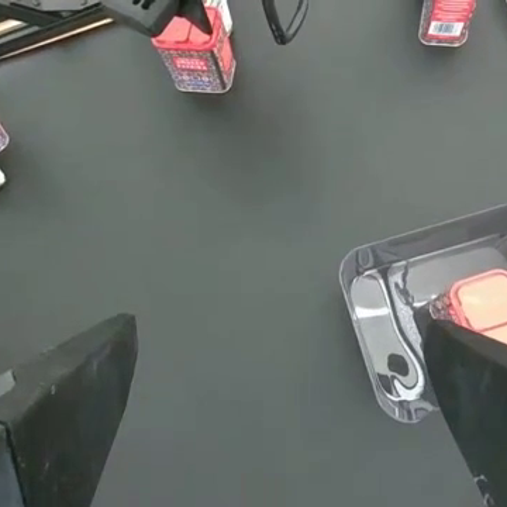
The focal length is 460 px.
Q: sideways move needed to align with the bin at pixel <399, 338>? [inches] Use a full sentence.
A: I need to move sideways to line up with the bin at pixel <399, 338>, and the move is 5.2 inches to the right.
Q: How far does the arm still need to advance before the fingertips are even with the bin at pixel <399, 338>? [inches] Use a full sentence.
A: Along the gripper's pointing direction, the bin at pixel <399, 338> lies ahead of the fingertips by 10.7 inches.
